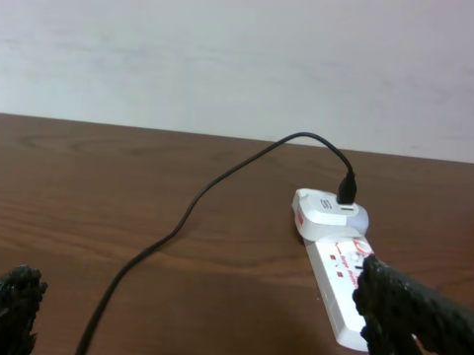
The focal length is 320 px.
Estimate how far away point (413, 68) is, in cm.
53.5
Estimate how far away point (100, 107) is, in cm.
62.3
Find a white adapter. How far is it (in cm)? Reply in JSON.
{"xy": [333, 223], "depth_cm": 32.6}
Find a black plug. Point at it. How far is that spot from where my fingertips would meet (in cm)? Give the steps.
Where the fingertips would meet: at (189, 293), depth: about 9.5 cm
Black plug: at (346, 196), depth: about 33.5 cm
Forward = object depth - fingertip depth = 33.5 - 9.5 = 24.0 cm
Right of the fingertips: about 16.3 cm
Down from the fingertips: about -1.3 cm
Total distance = sqrt(forward^2 + right^2 + down^2) = sqrt(24.0^2 + 16.3^2 + (-1.3)^2) = 29.0 cm
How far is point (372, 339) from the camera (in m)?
0.09
